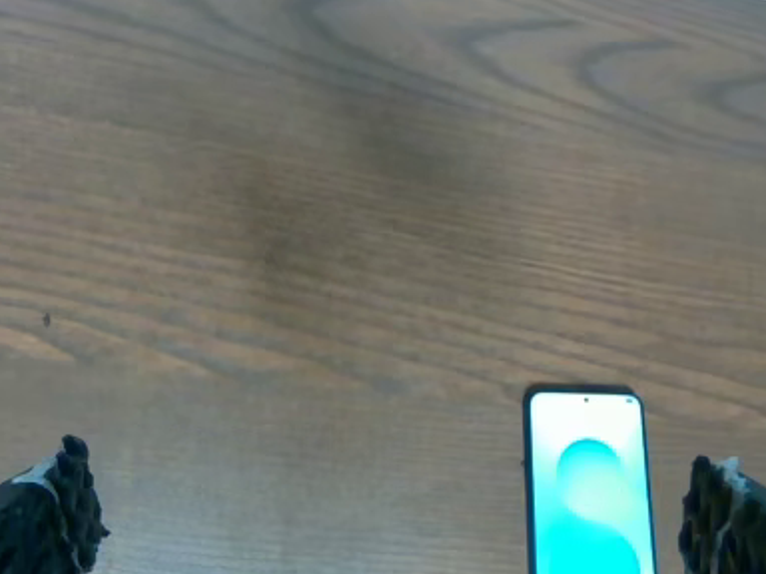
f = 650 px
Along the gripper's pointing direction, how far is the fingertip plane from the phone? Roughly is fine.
8 inches
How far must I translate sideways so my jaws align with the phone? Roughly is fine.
right 4 inches
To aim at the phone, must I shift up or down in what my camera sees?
down
